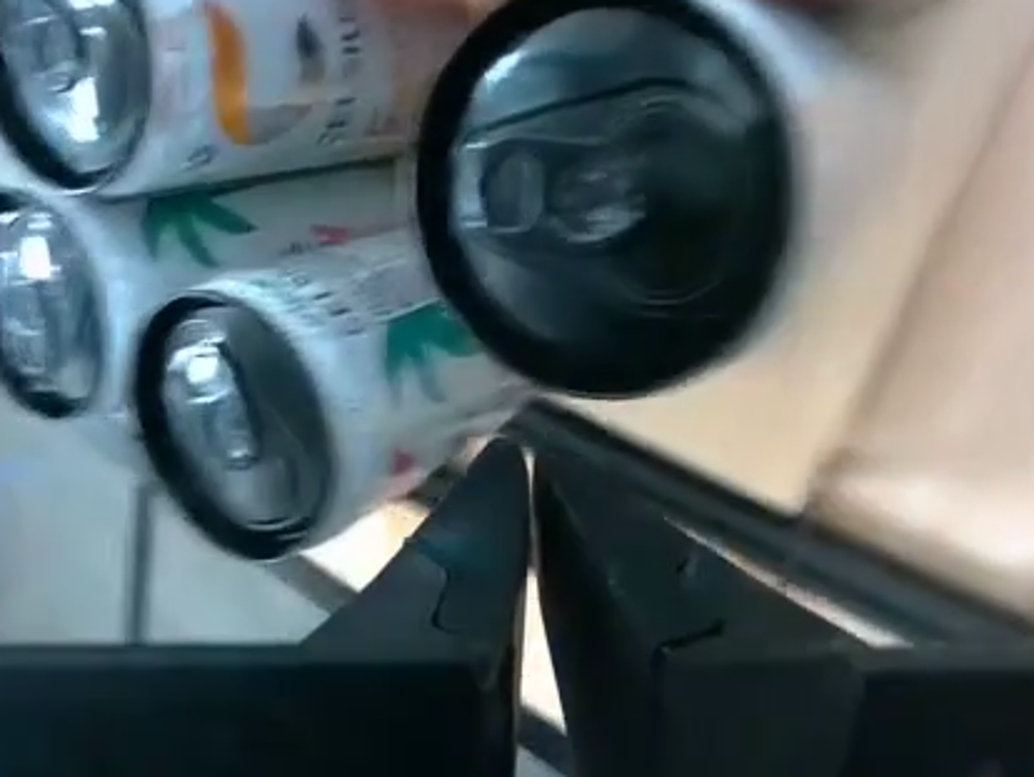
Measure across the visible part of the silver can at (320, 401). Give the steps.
Physical size ≈ 5.1 cm
Opposite edges: (228, 273), (388, 496)
Apparent size = √((388 − 228)² + (496 − 273)²) = 274 px
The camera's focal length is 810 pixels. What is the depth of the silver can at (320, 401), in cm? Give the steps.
Distance = focal length × physical size ÷ apparent size = 810 × 5.1 ÷ 274 = 15.1 cm
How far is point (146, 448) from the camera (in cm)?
16.3
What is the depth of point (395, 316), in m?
0.16
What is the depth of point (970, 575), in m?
0.28
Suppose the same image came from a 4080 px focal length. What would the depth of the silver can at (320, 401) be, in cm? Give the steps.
Distance = focal length × physical size ÷ apparent size = 4080 × 5.1 ÷ 274 = 75.9 cm
